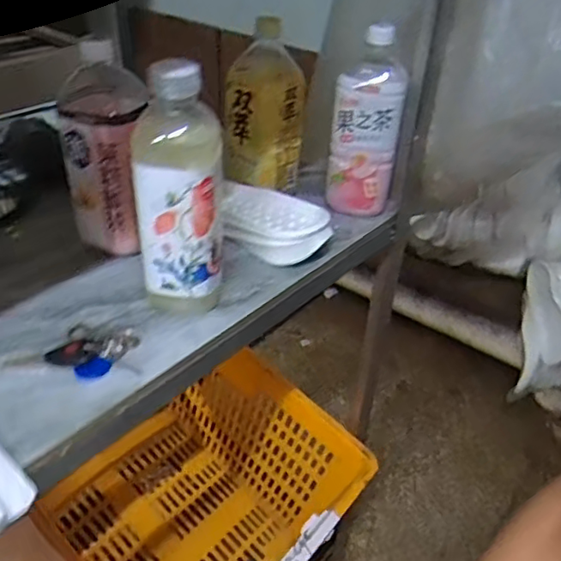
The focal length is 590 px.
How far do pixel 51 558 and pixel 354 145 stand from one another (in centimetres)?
65.1

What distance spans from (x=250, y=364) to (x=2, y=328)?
0.60m

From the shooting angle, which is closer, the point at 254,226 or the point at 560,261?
the point at 254,226

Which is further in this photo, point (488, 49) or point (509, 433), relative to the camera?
point (509, 433)

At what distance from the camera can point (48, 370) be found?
0.51 metres

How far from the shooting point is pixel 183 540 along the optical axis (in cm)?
121.7

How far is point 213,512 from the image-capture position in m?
1.28

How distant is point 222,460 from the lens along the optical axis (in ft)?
4.41

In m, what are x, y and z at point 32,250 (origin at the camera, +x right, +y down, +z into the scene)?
(-0.292, -0.035, 0.693)

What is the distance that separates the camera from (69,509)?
3.922 ft

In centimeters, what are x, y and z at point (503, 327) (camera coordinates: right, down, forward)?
(66.5, 13.9, 175.0)

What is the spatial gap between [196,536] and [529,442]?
1008 mm

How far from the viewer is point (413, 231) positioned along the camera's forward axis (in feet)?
5.78

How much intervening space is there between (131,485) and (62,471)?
85.6 centimetres

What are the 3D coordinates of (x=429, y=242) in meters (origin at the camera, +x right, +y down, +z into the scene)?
(0.444, -0.114, 1.756)

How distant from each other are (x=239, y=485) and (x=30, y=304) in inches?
34.29

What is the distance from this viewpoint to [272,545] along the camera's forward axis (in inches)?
49.55

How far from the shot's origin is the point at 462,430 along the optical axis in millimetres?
1711

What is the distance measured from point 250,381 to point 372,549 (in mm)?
572

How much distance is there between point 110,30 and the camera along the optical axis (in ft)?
3.47

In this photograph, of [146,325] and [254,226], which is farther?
[254,226]

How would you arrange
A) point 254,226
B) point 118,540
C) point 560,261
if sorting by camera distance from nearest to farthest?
point 254,226
point 118,540
point 560,261

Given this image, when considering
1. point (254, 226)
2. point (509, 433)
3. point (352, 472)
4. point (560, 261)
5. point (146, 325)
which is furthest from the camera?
point (509, 433)
